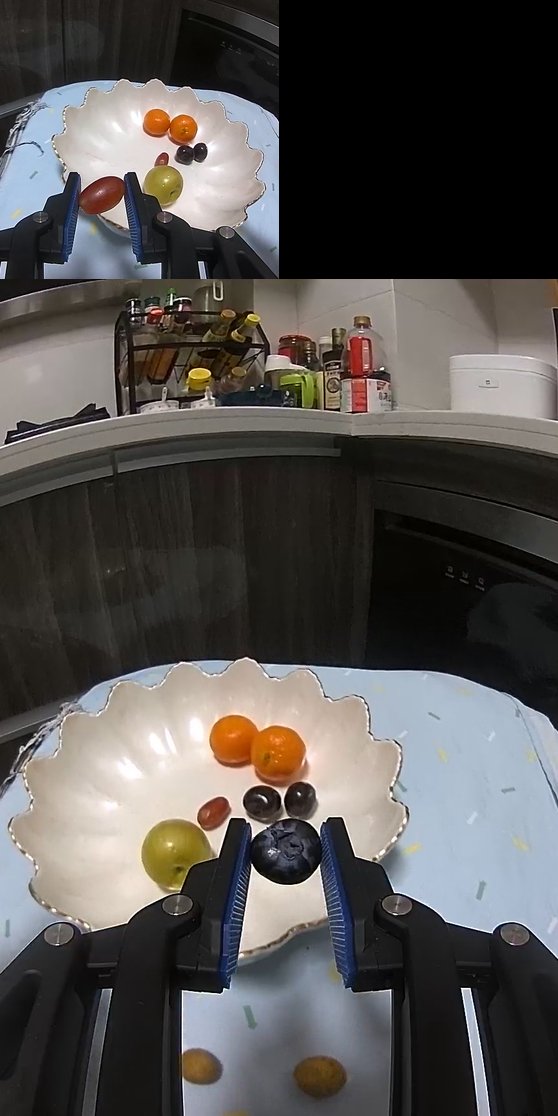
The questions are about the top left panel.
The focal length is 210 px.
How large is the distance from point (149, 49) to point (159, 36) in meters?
0.06

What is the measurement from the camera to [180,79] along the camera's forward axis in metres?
0.74

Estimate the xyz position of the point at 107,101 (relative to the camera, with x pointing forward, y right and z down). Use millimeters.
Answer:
(333, -52, -62)

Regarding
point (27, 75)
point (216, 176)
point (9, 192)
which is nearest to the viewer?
point (9, 192)

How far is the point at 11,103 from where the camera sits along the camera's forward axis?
44.6 centimetres

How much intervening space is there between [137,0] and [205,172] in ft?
1.64

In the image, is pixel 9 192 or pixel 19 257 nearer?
pixel 19 257

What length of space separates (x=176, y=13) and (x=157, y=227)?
71.6 centimetres

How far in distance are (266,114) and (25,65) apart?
60.2 cm

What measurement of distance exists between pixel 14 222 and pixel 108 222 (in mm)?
129

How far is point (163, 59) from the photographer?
2.438 ft

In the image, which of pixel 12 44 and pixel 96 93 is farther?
pixel 12 44

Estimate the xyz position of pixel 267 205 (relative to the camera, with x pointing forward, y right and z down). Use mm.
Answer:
(279, 210, 107)

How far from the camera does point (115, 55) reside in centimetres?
58.5

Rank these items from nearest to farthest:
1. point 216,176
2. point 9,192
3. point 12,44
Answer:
point 9,192, point 216,176, point 12,44

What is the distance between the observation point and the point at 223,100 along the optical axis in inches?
19.28

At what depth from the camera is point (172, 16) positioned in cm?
62.7

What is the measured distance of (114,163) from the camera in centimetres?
29.7

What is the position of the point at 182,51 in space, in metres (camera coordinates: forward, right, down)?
(0.674, 0.161, -0.301)

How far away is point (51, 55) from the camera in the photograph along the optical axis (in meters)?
0.45

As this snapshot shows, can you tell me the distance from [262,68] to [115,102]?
44.1 centimetres

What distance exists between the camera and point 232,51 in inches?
21.09
